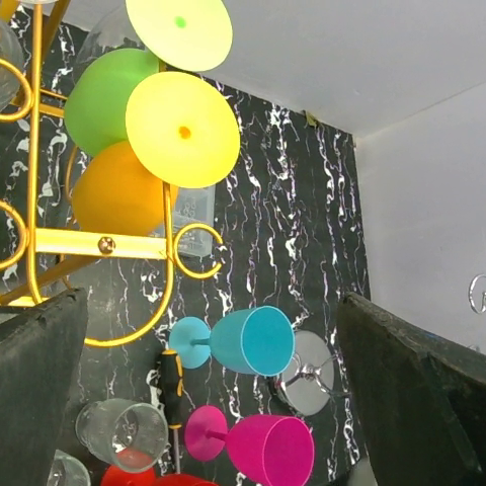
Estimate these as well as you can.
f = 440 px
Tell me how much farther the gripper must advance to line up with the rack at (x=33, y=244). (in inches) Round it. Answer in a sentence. Projected onto the approach axis, the distance from the fingertips to the rack at (x=33, y=244) comes to 2 inches.
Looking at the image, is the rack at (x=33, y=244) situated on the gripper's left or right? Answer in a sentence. In the photo, the rack at (x=33, y=244) is found to the left of the gripper.
